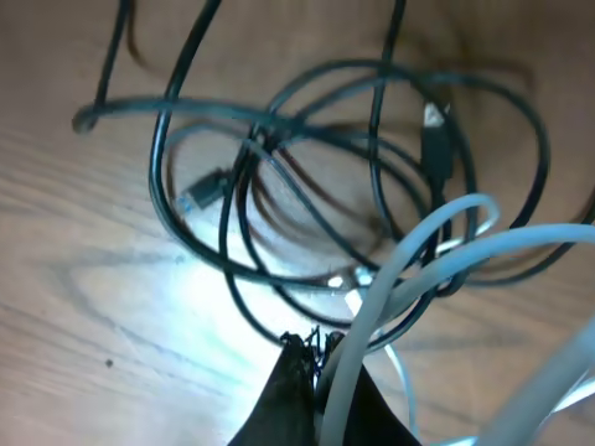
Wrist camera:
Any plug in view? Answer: yes
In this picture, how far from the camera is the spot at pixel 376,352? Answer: 9.7 inches
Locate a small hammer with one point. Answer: can't see any small hammer
